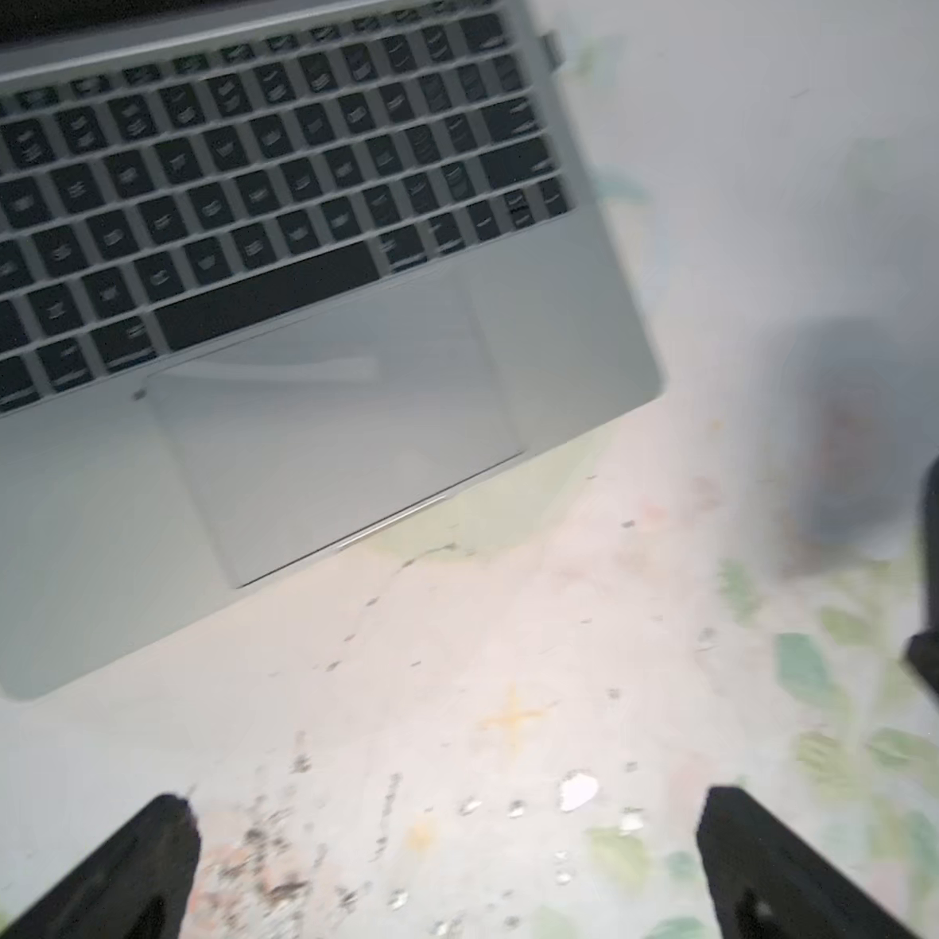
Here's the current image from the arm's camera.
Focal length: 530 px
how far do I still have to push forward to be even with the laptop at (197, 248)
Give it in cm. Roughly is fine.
Around 17 centimetres forward.
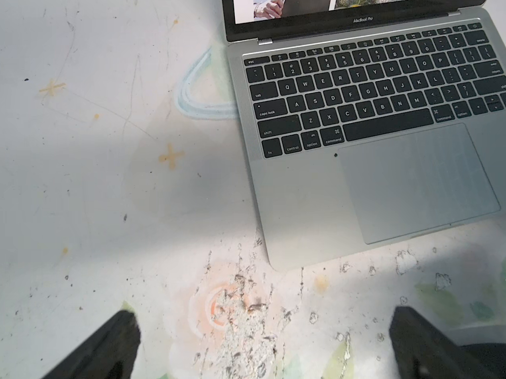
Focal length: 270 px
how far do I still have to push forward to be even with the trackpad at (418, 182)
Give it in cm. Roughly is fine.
Around 16 centimetres forward.
